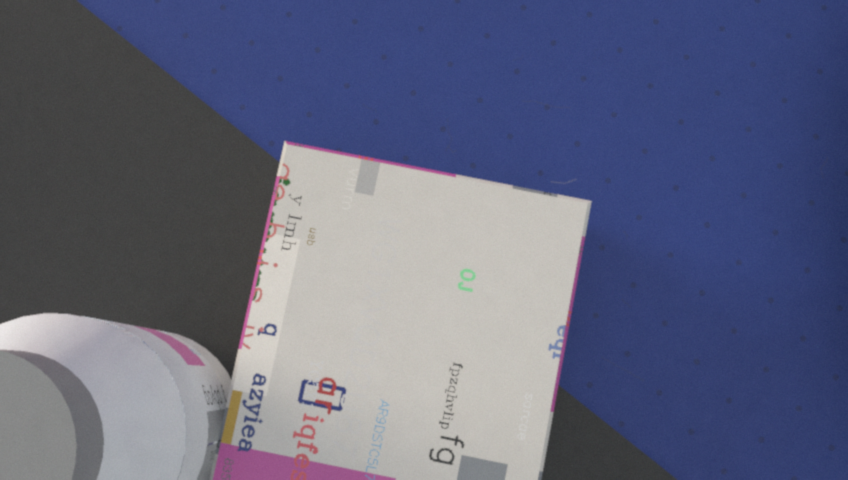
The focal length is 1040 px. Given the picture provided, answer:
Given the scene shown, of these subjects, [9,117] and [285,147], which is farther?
[9,117]

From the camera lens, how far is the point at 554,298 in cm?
22.1

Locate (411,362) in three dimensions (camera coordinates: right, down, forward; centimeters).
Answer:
(-0.3, 2.6, 21.9)

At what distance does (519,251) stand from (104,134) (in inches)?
4.26

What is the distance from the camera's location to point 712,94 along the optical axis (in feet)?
0.843

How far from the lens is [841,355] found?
9.77 inches

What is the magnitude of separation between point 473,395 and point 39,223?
4.54 inches

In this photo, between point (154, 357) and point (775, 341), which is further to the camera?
point (775, 341)

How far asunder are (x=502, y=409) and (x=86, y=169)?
118mm

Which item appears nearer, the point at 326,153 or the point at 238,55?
the point at 326,153

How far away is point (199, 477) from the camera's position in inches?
8.23

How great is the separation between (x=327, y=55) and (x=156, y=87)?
43mm

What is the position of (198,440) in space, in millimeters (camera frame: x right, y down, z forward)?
(-43, 39, 199)

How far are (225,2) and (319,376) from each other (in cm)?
10.1

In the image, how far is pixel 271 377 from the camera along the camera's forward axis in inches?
8.62

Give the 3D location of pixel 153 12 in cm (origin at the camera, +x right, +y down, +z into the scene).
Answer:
(-6.8, -5.7, 26.0)

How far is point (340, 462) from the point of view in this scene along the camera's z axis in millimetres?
217

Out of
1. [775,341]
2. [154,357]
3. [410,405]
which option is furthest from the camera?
[775,341]

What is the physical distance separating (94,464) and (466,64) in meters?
0.140

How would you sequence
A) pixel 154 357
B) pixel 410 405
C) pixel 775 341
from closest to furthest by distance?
pixel 154 357 < pixel 410 405 < pixel 775 341

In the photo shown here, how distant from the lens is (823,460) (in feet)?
0.804

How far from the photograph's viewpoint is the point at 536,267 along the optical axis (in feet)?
0.728

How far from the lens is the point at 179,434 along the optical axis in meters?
0.184
